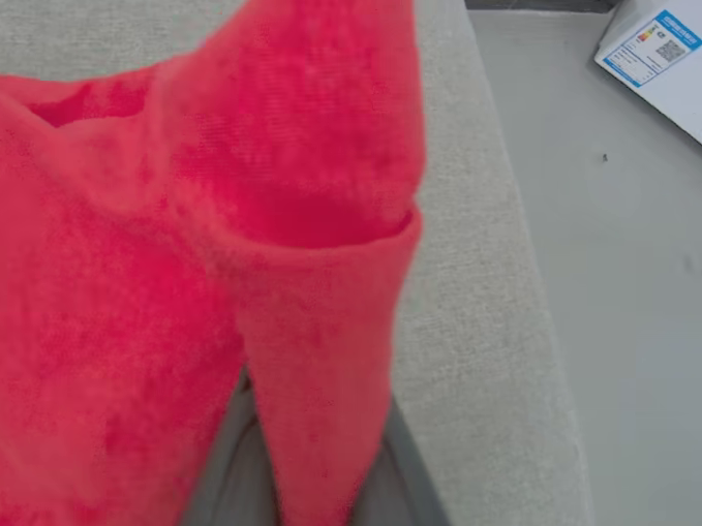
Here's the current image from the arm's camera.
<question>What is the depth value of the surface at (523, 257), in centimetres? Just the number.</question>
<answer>25.5</answer>
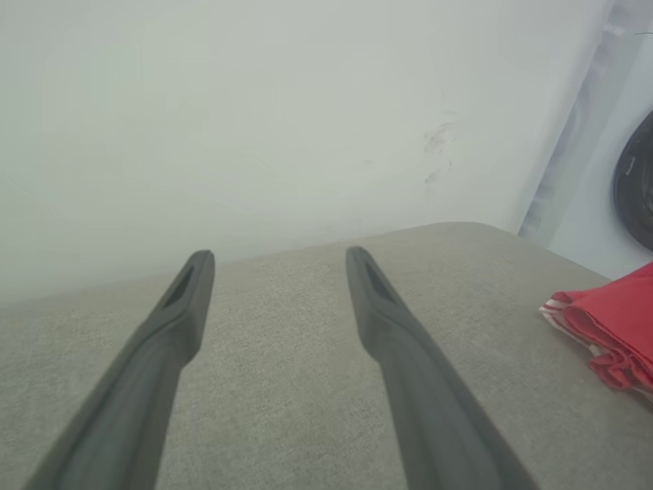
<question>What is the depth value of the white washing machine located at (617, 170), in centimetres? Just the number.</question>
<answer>90.3</answer>
